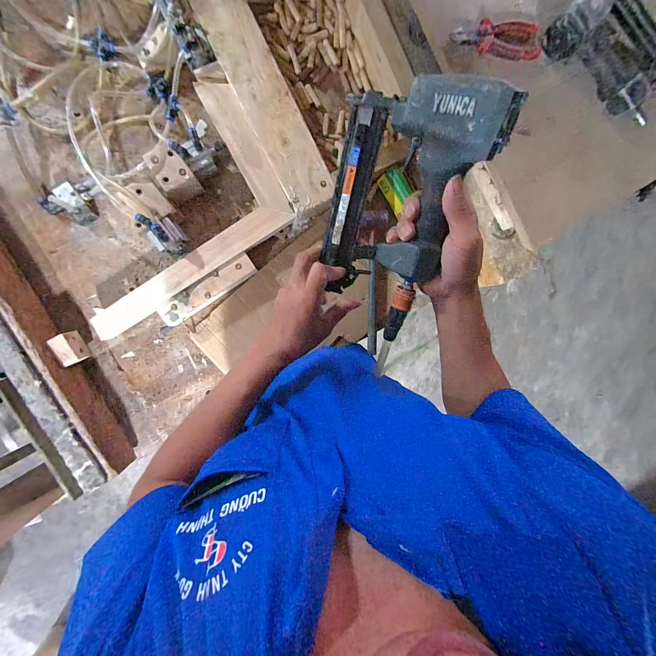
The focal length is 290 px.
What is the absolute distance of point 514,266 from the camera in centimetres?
61.1

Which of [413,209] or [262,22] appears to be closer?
[413,209]

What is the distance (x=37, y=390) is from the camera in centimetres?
52.7

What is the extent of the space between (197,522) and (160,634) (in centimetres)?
6.9

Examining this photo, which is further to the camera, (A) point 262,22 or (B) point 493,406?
(A) point 262,22

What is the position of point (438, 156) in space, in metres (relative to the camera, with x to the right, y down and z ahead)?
(0.115, -0.179, 0.307)

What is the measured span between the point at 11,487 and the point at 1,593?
60.24 inches

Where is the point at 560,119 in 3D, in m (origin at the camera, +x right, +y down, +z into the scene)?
(0.417, -0.374, 0.525)

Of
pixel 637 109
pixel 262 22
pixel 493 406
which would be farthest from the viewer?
pixel 262 22

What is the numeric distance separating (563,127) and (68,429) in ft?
3.474

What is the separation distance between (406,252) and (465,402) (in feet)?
0.731

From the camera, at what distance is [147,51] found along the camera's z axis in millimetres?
564

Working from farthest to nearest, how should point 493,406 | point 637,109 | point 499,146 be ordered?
1. point 637,109
2. point 493,406
3. point 499,146

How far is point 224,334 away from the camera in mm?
641

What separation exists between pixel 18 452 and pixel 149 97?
122.8cm

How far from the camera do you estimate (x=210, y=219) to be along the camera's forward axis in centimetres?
61.3

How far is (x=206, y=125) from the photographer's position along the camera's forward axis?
0.615 m

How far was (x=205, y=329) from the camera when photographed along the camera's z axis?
63.6 cm

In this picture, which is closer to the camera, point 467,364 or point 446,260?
point 446,260

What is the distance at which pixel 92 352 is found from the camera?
62.0 centimetres

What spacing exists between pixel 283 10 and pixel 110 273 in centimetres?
63.6

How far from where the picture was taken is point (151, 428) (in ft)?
2.133

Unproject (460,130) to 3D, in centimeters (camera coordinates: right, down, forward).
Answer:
(12.9, -19.2, 28.6)
